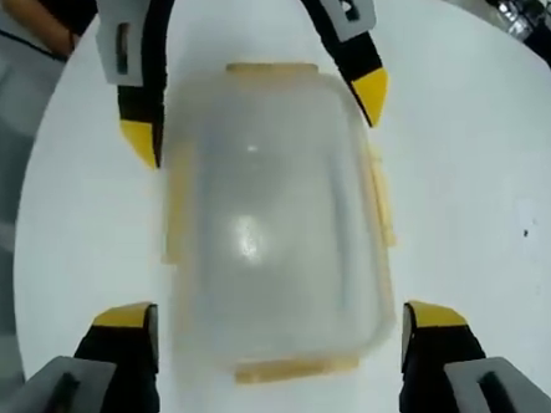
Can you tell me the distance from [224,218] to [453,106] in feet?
0.977

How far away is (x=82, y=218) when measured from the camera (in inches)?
7.27

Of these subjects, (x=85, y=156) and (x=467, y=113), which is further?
(x=467, y=113)

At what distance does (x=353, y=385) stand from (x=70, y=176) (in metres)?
0.309

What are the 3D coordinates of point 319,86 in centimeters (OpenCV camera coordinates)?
(4.3, -11.8, 23.8)

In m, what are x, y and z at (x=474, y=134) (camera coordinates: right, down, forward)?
(0.247, -0.082, 0.249)

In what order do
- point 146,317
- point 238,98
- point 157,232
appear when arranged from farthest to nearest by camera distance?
point 238,98 → point 157,232 → point 146,317

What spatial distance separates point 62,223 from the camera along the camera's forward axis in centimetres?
18.1

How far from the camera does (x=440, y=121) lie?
0.809ft

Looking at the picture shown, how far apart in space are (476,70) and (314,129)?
1.103ft

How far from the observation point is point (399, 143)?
231mm

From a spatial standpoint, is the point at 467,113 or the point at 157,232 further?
the point at 467,113

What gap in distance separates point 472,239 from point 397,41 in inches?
10.54

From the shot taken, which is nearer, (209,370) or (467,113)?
(209,370)

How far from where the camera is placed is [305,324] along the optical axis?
18.0cm

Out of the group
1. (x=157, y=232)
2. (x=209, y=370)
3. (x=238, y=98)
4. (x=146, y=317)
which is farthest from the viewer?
(x=238, y=98)

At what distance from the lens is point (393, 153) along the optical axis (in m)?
0.228

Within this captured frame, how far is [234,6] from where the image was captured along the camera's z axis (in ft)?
0.870

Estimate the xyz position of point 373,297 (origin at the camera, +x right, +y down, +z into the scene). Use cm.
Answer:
(7.8, 7.5, 19.2)

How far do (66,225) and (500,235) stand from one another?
1.457 feet

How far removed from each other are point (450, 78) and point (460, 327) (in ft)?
1.122

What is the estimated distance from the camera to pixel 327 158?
218 mm

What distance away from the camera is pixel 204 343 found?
169 millimetres
